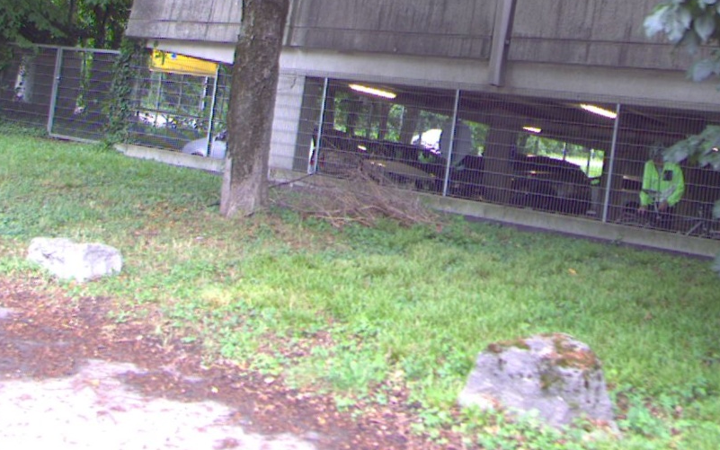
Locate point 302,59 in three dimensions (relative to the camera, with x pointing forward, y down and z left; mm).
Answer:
(14858, -2679, 943)

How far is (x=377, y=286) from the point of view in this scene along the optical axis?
686 centimetres

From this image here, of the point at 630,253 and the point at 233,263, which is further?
the point at 630,253

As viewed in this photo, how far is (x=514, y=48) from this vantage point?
1223 cm

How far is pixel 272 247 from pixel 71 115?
17874 mm

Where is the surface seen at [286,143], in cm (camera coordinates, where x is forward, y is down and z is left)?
(1494, -133, 120)

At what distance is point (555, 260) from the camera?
8.41 meters

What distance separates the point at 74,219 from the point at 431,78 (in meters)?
6.25

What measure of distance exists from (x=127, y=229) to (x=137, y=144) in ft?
30.0

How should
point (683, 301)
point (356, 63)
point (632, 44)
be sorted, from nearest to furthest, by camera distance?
point (683, 301) < point (632, 44) < point (356, 63)

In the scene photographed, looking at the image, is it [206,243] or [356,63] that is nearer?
[206,243]

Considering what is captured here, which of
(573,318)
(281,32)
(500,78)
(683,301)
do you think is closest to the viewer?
(573,318)

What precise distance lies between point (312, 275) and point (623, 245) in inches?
223

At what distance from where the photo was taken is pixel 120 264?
22.4 feet

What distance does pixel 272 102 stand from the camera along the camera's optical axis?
29.9 feet

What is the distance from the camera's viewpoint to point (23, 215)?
8.85 meters

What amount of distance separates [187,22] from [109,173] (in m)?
4.70

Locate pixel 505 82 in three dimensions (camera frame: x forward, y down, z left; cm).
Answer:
(1249, -198, -210)

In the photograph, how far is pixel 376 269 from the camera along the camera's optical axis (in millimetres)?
7233

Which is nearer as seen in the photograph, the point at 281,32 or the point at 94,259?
the point at 94,259

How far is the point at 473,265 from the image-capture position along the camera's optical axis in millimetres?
7724

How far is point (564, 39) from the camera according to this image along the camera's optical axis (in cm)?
1178

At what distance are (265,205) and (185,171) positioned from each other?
6.37 metres
